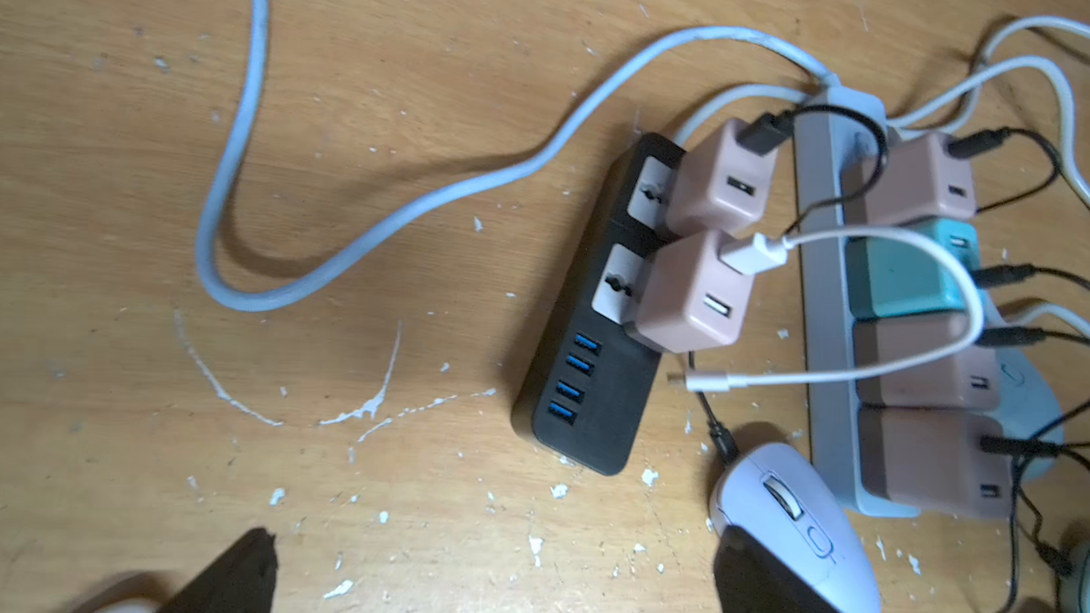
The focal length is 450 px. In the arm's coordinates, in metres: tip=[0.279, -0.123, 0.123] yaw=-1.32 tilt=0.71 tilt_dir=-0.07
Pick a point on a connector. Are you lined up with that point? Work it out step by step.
Connector: pixel (750, 255)
Spot straight below the gripper: (420, 463)
Error right in the image ≈ 0.109 m
Error up in the image ≈ 0.076 m
Image right, in the arm's axes = (cos(yaw), sin(yaw)) = (cos(-1.32), sin(-1.32)) = (0.248, -0.969)
Image up, in the arm's axes = (-sin(yaw), cos(yaw)) = (0.969, 0.248)
Move = error right × image right + error up × image up = 0.109 × (0.248, -0.969) + 0.076 × (0.969, 0.248) = (0.101, -0.087) m
New position = tip + move = (0.279, -0.123) + (0.101, -0.087) = (0.380, -0.210) m
Distance to move = √(0.101² + (-0.087)²) = 0.133 m
Lined up (within 0.02 m)? 0.133 ≥ 0.02, so no
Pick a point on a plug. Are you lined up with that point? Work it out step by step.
Plug: pixel (719, 194)
Spot straight below the gripper: (420, 463)
Error right in the image ≈ 0.111 m
Error up in the image ≈ 0.104 m
Image right, in the arm's axes = (cos(yaw), sin(yaw)) = (cos(-1.32), sin(-1.32)) = (0.248, -0.969)
Image up, in the arm's axes = (-sin(yaw), cos(yaw)) = (0.969, 0.248)
Move = error right × image right + error up × image up = 0.111 × (0.248, -0.969) + 0.104 × (0.969, 0.248) = (0.128, -0.082) m
New position = tip + move = (0.279, -0.123) + (0.128, -0.082) = (0.407, -0.205) m
Distance to move = √(0.128² + (-0.082)²) = 0.152 m
Lined up (within 0.02 m)? 0.152 ≥ 0.02, so no
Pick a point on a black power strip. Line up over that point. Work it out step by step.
Black power strip: pixel (591, 371)
Spot straight below the gripper: (420, 463)
Error right in the image ≈ 0.073 m
Error up in the image ≈ 0.039 m
Image right, in the arm's axes = (cos(yaw), sin(yaw)) = (cos(-1.32), sin(-1.32)) = (0.248, -0.969)
Image up, in the arm's axes = (-sin(yaw), cos(yaw)) = (0.969, 0.248)
Move = error right × image right + error up × image up = 0.073 × (0.248, -0.969) + 0.039 × (0.969, 0.248) = (0.056, -0.061) m
New position = tip + move = (0.279, -0.123) + (0.056, -0.061) = (0.335, -0.184) m
Distance to move = √(0.056² + (-0.061)²) = 0.083 m
Lined up already (within 0.02 m)? 0.083 ≥ 0.02, so no
